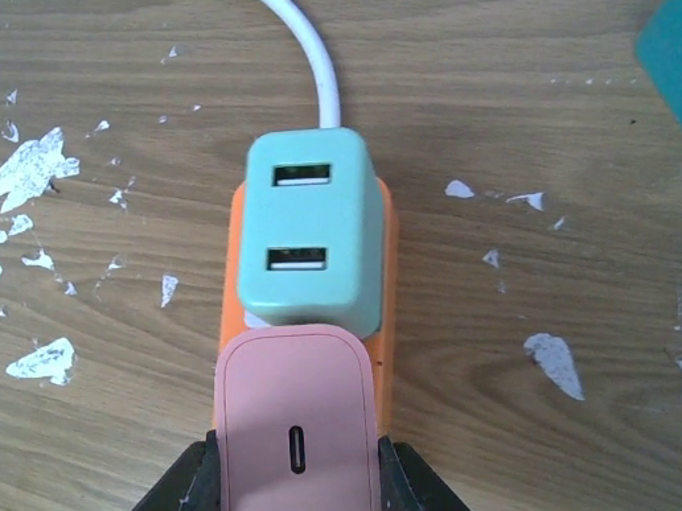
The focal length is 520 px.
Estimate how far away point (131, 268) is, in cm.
20.2
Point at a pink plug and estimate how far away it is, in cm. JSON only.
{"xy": [298, 466], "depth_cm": 8.6}
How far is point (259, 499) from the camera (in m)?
0.085
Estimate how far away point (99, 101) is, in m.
0.217
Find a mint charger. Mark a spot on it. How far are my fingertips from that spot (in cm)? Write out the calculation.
Where the fingertips would meet: pixel (302, 474), depth ≈ 9.6 cm
Mint charger: pixel (313, 229), depth ≈ 10.4 cm
Ahead = object depth − fingertip depth = 10.4 − 9.6 = 0.8 cm
Right of the fingertips ≈ 0.2 cm
Down from the fingertips ≈ -4.6 cm
Distance = √(ahead² + right² + down²) = √(0.8² + 0.2² + (-4.6)²) = 4.7 cm
